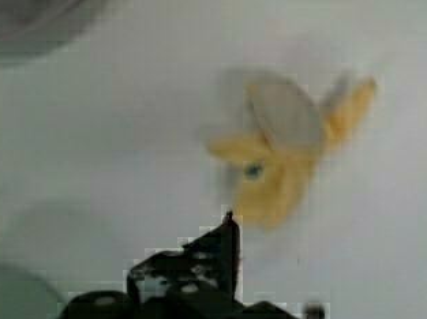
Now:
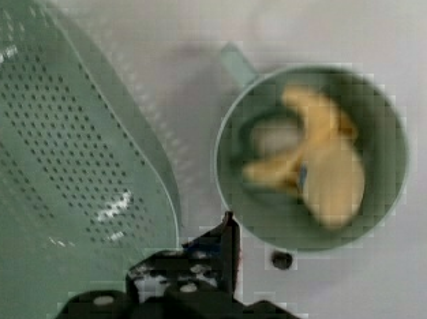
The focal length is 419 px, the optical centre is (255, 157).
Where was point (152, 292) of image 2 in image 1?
on the gripper
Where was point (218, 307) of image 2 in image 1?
on the gripper
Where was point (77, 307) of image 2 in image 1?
on the gripper
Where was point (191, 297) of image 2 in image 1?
on the gripper
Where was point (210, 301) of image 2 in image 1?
on the gripper
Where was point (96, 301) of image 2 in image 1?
on the gripper
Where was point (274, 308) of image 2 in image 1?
on the gripper
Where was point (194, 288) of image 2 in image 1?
on the gripper
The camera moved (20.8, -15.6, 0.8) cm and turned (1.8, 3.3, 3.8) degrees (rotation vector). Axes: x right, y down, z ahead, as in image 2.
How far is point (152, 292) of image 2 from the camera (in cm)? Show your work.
In image 1: it moves with the camera, so can't triangulate
Depth by eye: about 10.2 cm
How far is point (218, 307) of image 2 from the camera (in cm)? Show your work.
In image 1: it moves with the camera, so can't triangulate
Depth by eye: about 9.3 cm
